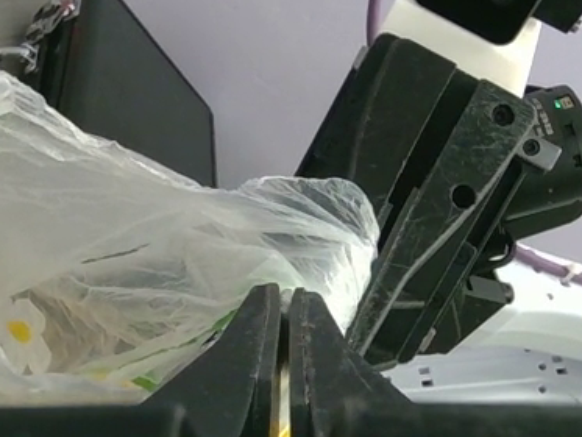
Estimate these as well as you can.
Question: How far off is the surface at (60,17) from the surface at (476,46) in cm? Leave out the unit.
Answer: 45.2

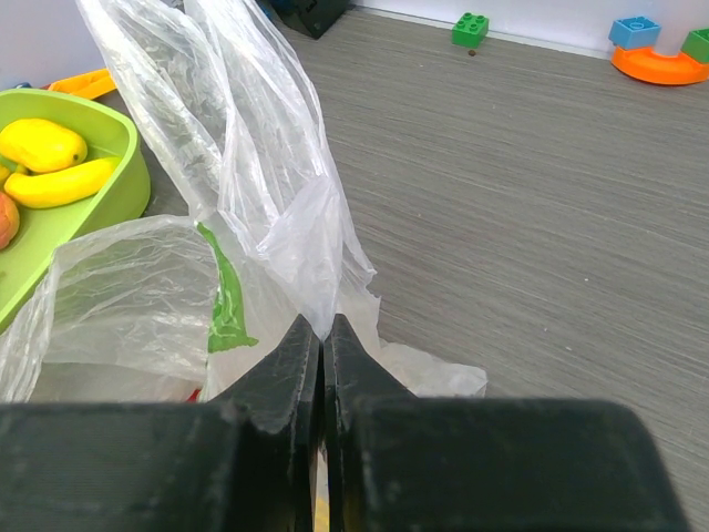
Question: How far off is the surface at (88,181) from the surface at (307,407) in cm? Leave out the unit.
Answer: 54.7

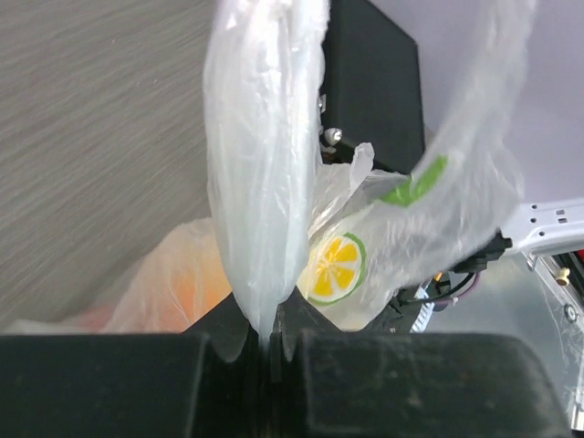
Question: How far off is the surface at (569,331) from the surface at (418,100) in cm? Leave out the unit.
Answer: 58.7

